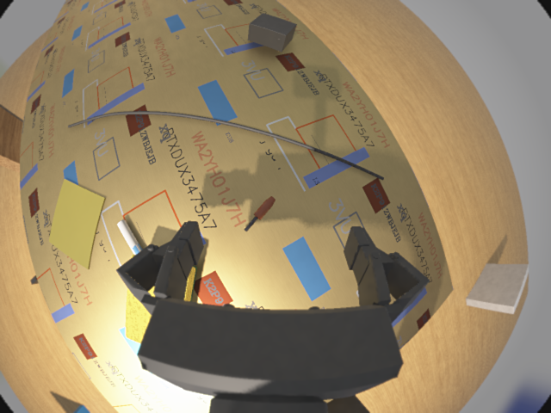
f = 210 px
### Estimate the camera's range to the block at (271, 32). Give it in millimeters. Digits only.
216

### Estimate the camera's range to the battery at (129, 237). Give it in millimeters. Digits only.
175

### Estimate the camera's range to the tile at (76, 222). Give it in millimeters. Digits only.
168

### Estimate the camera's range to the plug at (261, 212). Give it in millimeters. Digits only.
202

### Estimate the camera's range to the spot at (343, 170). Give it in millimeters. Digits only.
234

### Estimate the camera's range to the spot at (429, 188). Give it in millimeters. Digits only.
1340

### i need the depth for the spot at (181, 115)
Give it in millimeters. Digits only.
207

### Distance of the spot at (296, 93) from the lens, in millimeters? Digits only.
239

